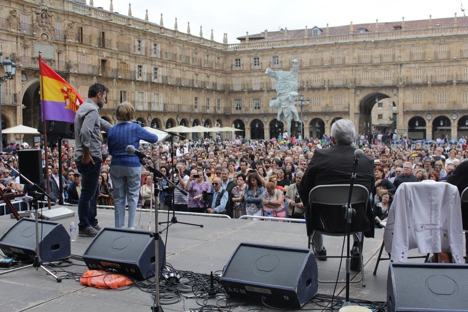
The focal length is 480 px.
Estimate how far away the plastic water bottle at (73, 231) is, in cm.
614.5
